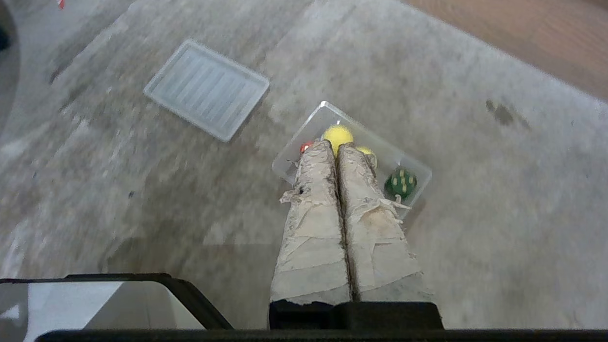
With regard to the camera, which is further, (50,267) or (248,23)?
(248,23)

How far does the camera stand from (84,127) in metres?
0.760

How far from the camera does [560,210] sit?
24.38 inches

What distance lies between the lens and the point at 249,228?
2.138ft

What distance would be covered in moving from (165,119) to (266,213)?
13.48 inches

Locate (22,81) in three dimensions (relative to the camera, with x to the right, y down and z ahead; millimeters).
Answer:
(-735, -233, 817)

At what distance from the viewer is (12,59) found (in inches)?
33.19

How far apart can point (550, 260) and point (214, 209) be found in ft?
2.239

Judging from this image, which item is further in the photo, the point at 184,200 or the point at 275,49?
the point at 275,49

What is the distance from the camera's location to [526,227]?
2.010ft

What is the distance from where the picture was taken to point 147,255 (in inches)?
25.63

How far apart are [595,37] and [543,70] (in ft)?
0.538

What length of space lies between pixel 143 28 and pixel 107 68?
0.145 meters

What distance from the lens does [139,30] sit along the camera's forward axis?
84.1 centimetres

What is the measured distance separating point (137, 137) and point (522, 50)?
3.100 feet

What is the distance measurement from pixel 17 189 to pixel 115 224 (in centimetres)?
26.6

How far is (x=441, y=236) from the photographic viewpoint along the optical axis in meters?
0.617

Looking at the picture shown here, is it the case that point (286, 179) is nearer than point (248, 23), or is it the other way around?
point (286, 179)

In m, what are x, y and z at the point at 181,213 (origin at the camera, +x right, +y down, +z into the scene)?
(-0.264, 0.091, 0.674)

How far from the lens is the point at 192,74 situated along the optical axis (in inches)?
30.75

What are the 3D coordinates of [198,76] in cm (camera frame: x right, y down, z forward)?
(-26.2, -23.4, 77.7)
